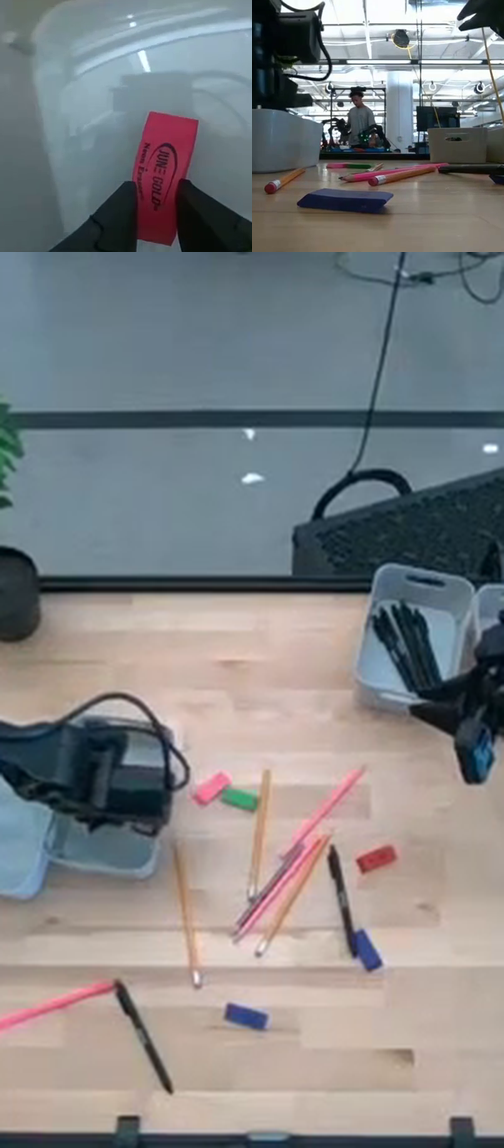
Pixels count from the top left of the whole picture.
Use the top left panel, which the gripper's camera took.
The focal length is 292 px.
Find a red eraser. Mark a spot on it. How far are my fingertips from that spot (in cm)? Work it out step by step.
Where the fingertips would meet: at (156, 195), depth ≈ 11.0 cm
Red eraser: at (161, 176), depth ≈ 10.5 cm
Ahead = object depth − fingertip depth = 10.5 − 11.0 = -0.5 cm
Right of the fingertips ≈ 0.1 cm
Down from the fingertips ≈ -0.8 cm
Total distance = √(ahead² + right² + down²) = √((-0.5)² + 0.1² + (-0.8)²) = 0.9 cm
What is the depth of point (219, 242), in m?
0.065
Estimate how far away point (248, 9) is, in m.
0.125
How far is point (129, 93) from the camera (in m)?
0.131
